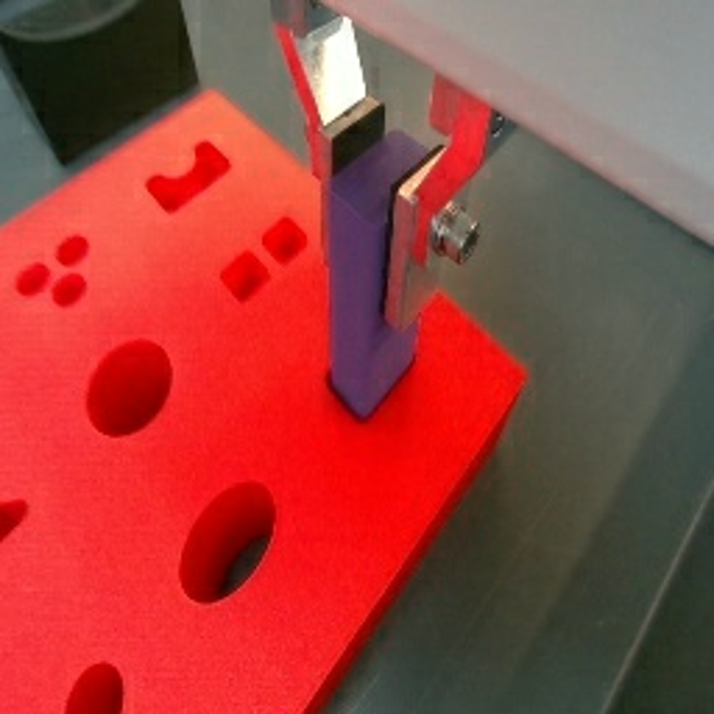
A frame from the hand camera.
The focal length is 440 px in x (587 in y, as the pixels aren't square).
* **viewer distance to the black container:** 302mm
